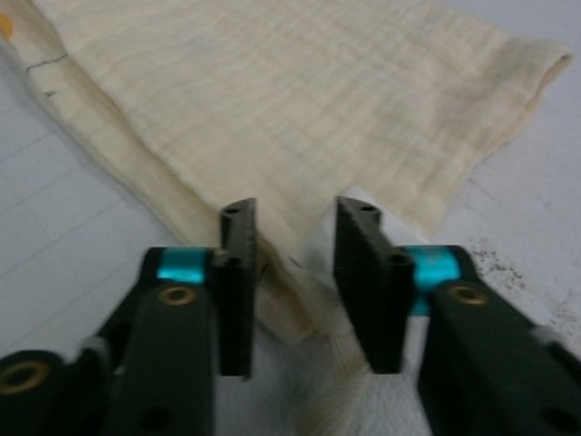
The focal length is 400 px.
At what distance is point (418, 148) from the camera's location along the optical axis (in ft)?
0.413

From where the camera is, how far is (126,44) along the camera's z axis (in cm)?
14.5

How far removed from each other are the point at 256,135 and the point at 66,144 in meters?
0.066

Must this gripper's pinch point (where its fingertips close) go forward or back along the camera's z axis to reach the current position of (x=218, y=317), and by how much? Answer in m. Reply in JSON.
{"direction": "back", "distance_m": 0.041}

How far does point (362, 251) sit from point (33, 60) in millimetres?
139

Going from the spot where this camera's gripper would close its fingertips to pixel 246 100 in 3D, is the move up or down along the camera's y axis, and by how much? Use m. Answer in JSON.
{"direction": "up", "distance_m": 0.048}

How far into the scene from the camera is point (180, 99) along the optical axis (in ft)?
0.447

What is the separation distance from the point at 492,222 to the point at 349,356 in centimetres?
6.8

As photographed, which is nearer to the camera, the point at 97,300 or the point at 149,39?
the point at 97,300

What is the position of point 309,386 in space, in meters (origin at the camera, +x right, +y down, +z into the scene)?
(0.005, 0.042, 0.100)

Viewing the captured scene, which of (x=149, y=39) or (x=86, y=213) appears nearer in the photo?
(x=86, y=213)

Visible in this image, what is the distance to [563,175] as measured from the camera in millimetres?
147

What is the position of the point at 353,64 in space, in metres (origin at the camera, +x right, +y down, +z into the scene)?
(0.024, -0.059, 0.155)

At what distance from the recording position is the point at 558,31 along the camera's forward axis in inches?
7.53

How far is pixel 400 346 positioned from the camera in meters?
0.075

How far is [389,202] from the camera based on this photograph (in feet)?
0.356

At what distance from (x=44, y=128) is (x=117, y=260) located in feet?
0.199

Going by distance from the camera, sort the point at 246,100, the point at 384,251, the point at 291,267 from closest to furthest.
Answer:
the point at 384,251 → the point at 291,267 → the point at 246,100

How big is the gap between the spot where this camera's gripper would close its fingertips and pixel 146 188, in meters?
0.048

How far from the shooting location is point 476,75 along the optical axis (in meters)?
0.153

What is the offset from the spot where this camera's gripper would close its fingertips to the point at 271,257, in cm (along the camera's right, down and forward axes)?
(-0.4, 0.3, -1.5)

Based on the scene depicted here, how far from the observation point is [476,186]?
5.49 inches

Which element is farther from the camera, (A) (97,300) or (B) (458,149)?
(B) (458,149)

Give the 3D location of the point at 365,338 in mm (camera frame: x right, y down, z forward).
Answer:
(15, 24, 79)

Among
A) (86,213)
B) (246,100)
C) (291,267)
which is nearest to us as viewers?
(291,267)

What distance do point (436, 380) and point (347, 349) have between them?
3.4 cm

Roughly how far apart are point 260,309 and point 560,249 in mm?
99
